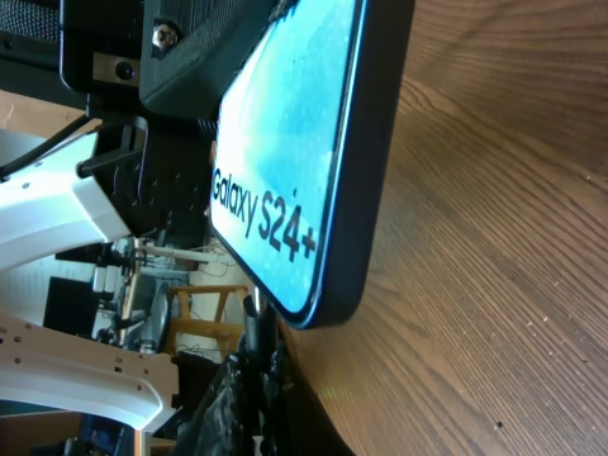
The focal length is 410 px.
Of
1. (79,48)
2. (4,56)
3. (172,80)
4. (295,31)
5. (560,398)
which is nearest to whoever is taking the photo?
(295,31)

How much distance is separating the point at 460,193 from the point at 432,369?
140 mm

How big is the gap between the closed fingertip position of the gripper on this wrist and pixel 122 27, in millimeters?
117

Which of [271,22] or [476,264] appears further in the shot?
[476,264]

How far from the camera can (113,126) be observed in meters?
0.242

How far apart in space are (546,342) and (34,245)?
1.044 feet

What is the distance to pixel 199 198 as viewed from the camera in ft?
0.781

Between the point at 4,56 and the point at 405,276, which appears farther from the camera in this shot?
the point at 405,276

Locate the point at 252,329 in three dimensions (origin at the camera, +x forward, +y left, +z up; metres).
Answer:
(0.091, 0.012, -0.023)

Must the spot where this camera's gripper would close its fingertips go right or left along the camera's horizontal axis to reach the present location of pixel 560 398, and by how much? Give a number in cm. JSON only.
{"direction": "right", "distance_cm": 15.4}

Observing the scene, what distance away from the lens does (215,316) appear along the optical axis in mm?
2242

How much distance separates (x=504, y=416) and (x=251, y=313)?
24.9 cm

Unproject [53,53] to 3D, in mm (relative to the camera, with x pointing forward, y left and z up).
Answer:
(179, 115, 80)

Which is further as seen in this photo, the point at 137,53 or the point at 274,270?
the point at 137,53

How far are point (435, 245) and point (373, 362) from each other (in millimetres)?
129

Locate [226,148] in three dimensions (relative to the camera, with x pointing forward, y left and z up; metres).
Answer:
(0.105, 0.020, 0.020)

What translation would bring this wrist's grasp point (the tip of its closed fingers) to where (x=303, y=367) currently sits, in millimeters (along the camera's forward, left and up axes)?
(411, -6, -137)

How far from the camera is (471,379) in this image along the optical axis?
0.298 metres

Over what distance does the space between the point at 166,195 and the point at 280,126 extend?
177 mm

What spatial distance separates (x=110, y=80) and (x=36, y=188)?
0.131 metres

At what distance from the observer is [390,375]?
369 millimetres

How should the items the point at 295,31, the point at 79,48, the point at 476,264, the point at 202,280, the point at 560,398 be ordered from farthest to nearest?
the point at 202,280 → the point at 476,264 → the point at 560,398 → the point at 79,48 → the point at 295,31

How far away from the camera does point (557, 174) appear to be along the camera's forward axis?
10.54 inches

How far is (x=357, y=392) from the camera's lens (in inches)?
15.91

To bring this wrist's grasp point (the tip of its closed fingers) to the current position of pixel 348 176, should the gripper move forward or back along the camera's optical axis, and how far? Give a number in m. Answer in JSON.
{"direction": "back", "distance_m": 0.043}

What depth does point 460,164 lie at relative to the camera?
0.337 metres

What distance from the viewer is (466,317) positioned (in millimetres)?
310
